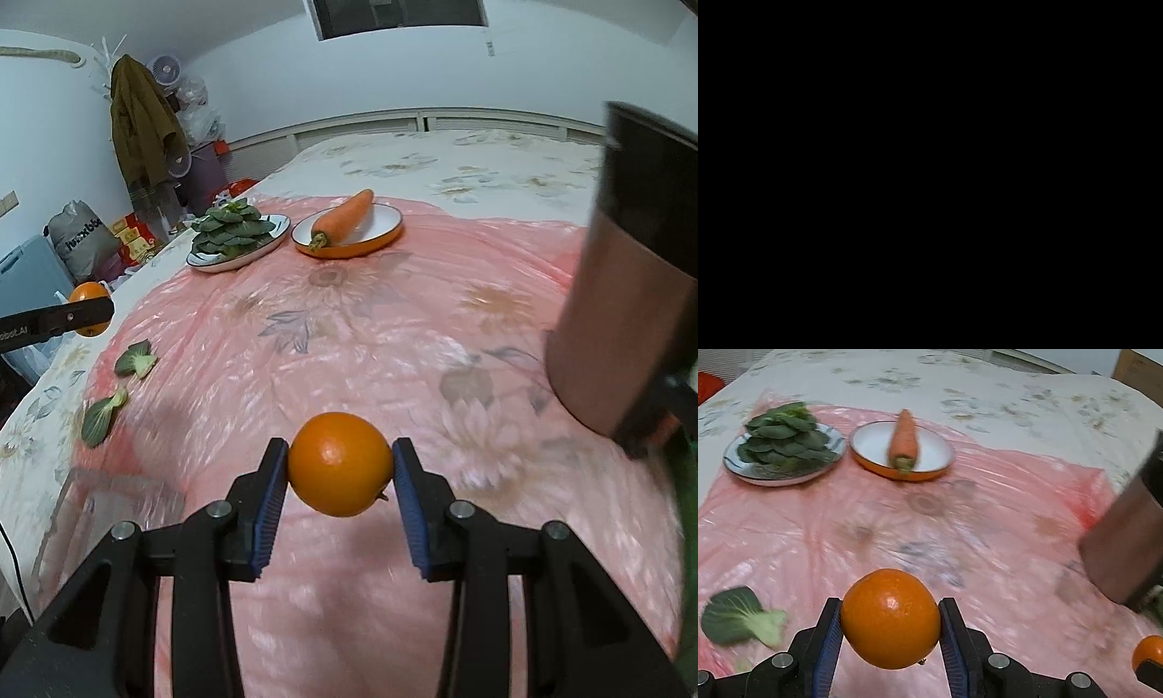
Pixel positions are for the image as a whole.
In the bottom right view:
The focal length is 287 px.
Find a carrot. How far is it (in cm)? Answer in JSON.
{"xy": [903, 440], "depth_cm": 40.7}
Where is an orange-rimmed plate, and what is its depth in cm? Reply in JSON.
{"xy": [933, 460], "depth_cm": 44.9}
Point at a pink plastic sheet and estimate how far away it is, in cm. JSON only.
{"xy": [840, 524], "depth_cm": 32.7}
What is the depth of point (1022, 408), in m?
0.776
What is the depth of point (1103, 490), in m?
0.407
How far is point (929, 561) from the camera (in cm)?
31.2
